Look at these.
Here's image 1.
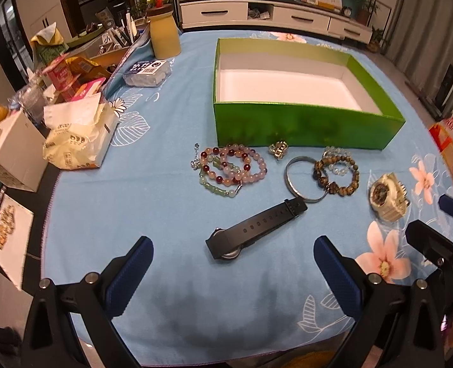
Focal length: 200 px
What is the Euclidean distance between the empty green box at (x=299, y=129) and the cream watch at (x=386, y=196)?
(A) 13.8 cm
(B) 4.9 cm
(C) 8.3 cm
(A) 13.8 cm

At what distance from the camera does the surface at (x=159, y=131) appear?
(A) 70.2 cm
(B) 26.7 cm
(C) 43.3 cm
(B) 26.7 cm

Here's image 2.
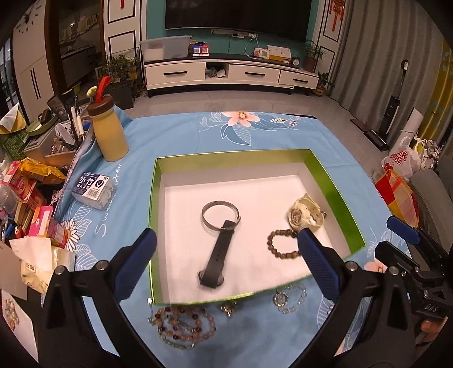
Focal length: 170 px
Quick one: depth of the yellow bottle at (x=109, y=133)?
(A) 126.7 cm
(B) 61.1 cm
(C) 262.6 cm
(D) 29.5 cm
(D) 29.5 cm

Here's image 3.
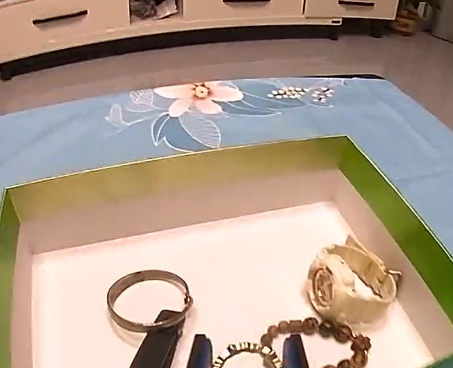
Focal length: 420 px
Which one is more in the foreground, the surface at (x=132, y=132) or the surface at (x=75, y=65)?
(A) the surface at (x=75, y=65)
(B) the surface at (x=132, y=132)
(B) the surface at (x=132, y=132)

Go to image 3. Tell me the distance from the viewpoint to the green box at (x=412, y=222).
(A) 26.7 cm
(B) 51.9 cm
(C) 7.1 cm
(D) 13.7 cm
(A) 26.7 cm

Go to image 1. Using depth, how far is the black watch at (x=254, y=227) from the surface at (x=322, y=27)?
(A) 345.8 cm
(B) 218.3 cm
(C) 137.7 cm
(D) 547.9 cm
(B) 218.3 cm

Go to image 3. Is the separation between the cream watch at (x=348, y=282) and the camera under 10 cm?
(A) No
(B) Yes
(A) No

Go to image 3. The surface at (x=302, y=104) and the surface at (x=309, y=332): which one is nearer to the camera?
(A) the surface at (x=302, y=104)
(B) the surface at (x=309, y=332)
(B) the surface at (x=309, y=332)

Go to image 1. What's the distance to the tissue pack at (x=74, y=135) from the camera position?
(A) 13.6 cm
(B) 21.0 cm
(B) 21.0 cm

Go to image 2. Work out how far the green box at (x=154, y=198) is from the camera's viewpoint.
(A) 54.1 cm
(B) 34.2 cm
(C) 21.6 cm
(C) 21.6 cm

